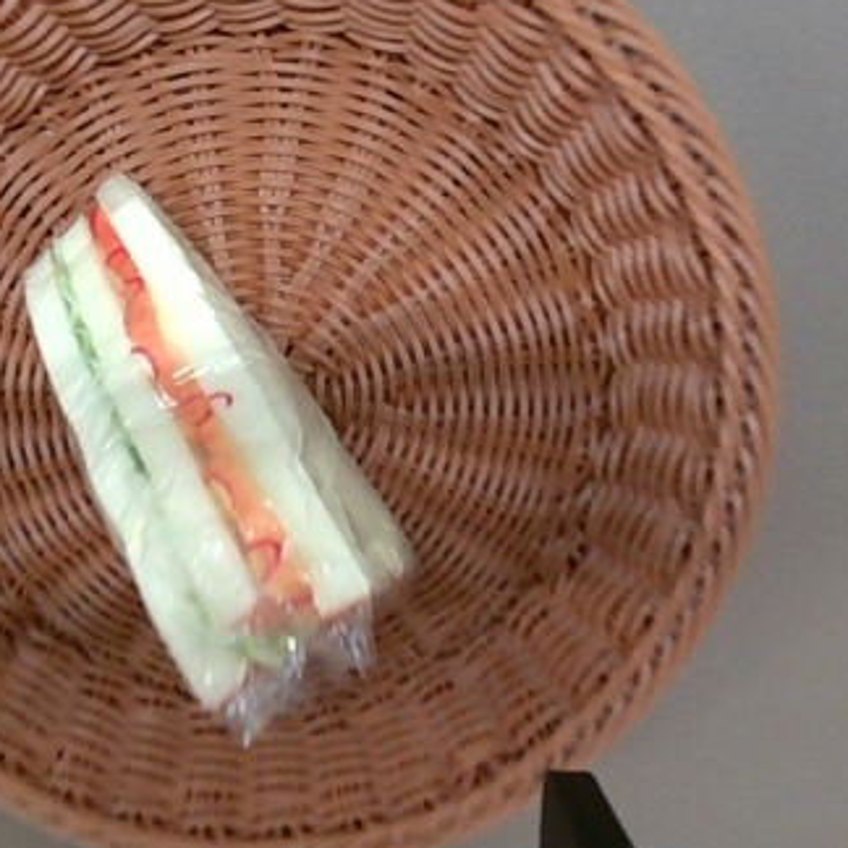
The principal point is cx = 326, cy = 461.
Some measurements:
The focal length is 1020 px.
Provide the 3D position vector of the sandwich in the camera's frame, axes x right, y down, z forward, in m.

[-0.029, -0.003, 0.242]

